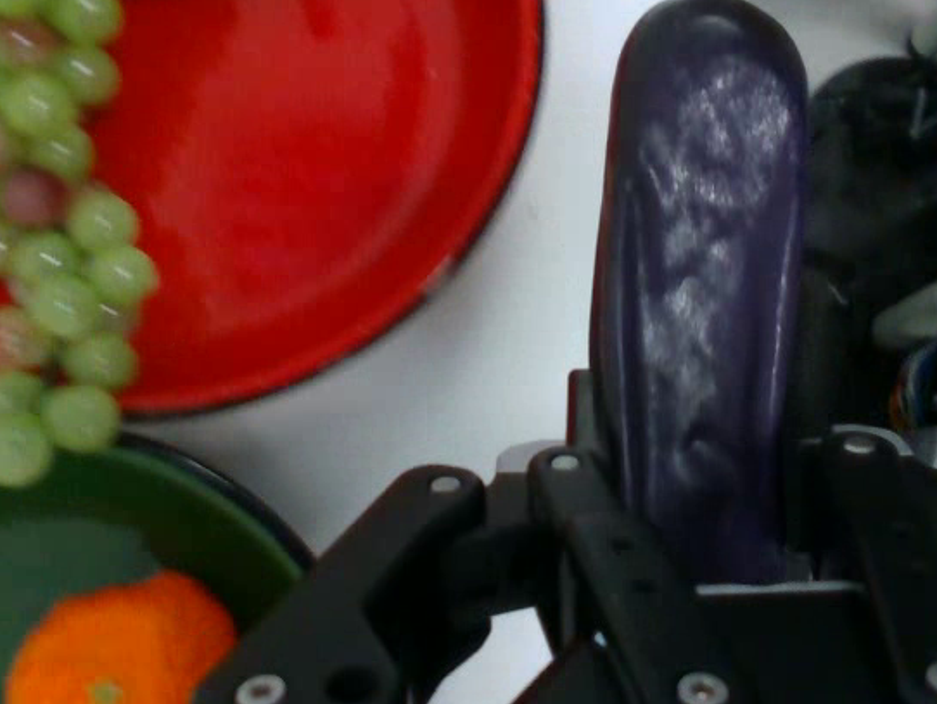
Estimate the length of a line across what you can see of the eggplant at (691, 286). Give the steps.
Real size ≈ 3.3 cm
Edges: (593, 282), (797, 292)
Apparent size = √((797 − 593)² + (292 − 282)²) = 204 px
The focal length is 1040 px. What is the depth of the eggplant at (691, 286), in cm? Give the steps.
Distance = focal length × real size / apparent size = 1040 × 3.3 / 204 = 16.8 cm
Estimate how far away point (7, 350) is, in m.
0.29
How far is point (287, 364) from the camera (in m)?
0.31
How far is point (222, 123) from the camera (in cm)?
34.5
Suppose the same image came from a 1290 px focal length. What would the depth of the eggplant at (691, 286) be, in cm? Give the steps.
Distance = focal length × real size / apparent size = 1290 × 3.3 / 204 = 20.9 cm
